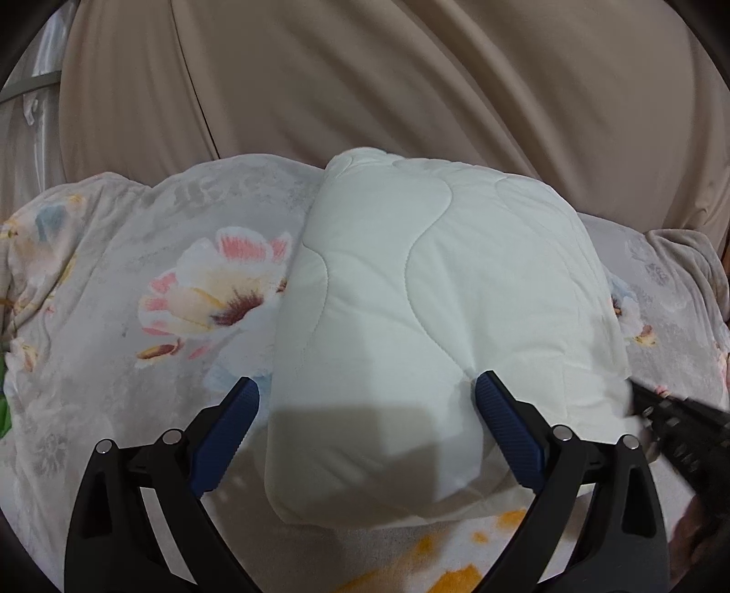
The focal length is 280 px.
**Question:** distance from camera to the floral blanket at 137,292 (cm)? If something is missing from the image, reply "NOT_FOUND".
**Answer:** 26.3 cm.

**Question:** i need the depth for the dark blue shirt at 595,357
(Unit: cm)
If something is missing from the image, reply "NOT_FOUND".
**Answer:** NOT_FOUND

